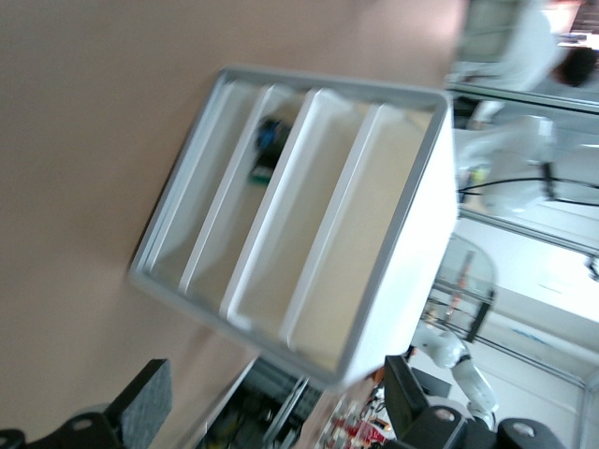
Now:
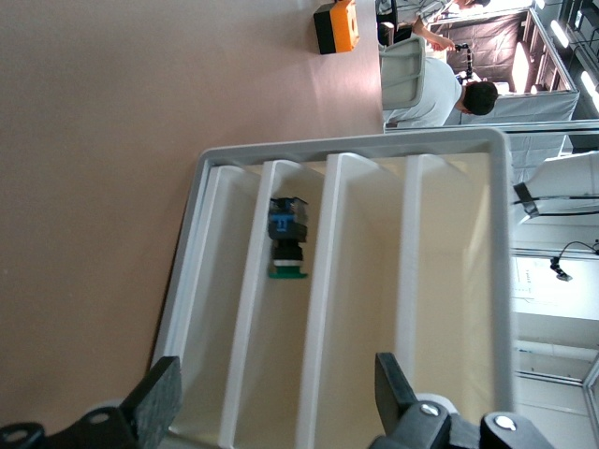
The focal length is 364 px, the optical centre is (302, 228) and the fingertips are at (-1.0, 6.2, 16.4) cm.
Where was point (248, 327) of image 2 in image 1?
[218, 216]
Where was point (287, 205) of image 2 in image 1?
[273, 126]
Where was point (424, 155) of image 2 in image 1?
[384, 105]
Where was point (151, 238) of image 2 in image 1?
[163, 129]
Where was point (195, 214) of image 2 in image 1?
[203, 117]
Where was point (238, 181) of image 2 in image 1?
[249, 94]
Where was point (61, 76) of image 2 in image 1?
out of view
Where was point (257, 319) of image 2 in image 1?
[227, 212]
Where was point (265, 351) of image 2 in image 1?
[227, 237]
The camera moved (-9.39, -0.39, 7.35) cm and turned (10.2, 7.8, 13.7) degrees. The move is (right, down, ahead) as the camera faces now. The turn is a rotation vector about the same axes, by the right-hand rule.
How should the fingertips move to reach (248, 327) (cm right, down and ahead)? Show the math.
Match in image 1: (218, 216)
Lens distortion: small
Corrected for the turn = (218, 216) rotated by (-10.2, -7.8, -13.7) degrees = (170, 309)
Disparity in x = 170 - 248 = -78 px
Pixels from centre = 170 - 302 = -132 px
Depth = (focal length * move right - pixels from centre * move ahead) / disparity = (364 * (-9.39) - (-132) * 7.35) / (-78) = (-3417.96 - (-970.2)) / (-78) = -2447.76 / (-78) = 31.4 cm
Right of the camera = (x - centre x) * depth / focal length = (248 - 302) * 31.4 / 364 = -4.7 cm
Down from the camera = (y - centre y) * depth / focal length = (327 - 228) * 31.4 / 364 = 8.5 cm
From the fingertips = (right, down, depth) - fingertips = (-4.7, 8.5, 31.4) - (-1.0, 6.2, 16.4) = (-3.7, 2.3, 15.0) cm
Is that point where the fingertips would close? no
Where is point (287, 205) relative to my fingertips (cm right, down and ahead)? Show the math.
Match in image 1: (273, 126)
Lens distortion: small
Corrected for the turn = (273, 126) rotated by (-10.2, -7.8, -13.7) degrees = (209, 207)
Disparity in x = 209 - 287 = -78 px
Pixels from centre = 209 - 302 = -93 px
Depth = (focal length * move right - pixels from centre * move ahead) / disparity = (364 * (-9.39) - (-93) * 7.35) / (-78) = (-3417.96 - (-683.55)) / (-78) = -2734.41 / (-78) = 35.1 cm
Right of the camera = (x - centre x) * depth / focal length = (287 - 302) * 35.1 / 364 = -1.4 cm
Down from the camera = (y - centre y) * depth / focal length = (205 - 228) * 35.1 / 364 = -2.2 cm
From the fingertips = (right, down, depth) - fingertips = (-1.4, -2.2, 35.1) - (-1.0, 6.2, 16.4) = (-0.4, -8.4, 18.7) cm
Is that point where the fingertips would close? no
